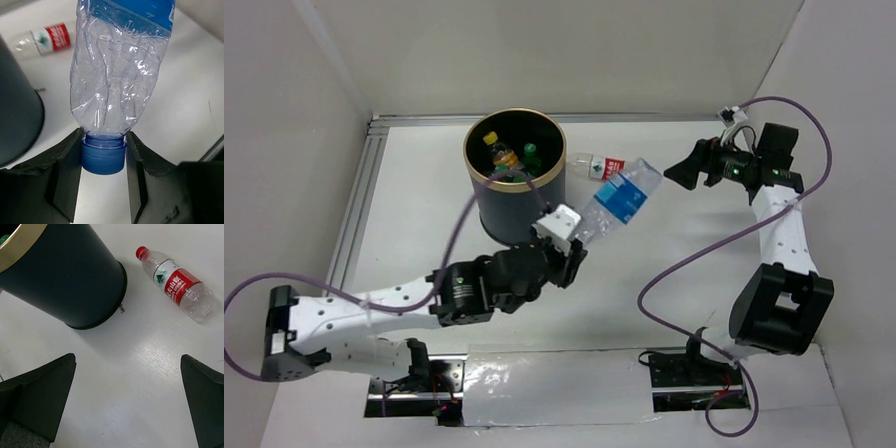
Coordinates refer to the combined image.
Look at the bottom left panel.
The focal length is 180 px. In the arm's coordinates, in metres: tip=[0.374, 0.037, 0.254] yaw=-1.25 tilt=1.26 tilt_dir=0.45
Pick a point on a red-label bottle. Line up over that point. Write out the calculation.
Red-label bottle: at (179, 284)
Spot straight below the gripper: (177, 385)
Gap right in the image: about 0.028 m
Gap up in the image: about 0.180 m
Image right, in the arm's axes = (cos(yaw), sin(yaw)) = (cos(-1.25), sin(-1.25)) = (0.315, -0.949)
Image up, in the arm's axes = (-sin(yaw), cos(yaw)) = (0.949, 0.315)
Move = gap right * image right + gap up * image up = 0.028 * (0.315, -0.949) + 0.180 * (0.949, 0.315) = (0.180, 0.030) m
Target = tip + move = (0.374, 0.037) + (0.180, 0.030) = (0.554, 0.067) m
Distance to move = sqrt(0.180^2 + 0.030^2) = 0.182 m
Lined up already (within 0.02 m)? 0.182 >= 0.02, so no
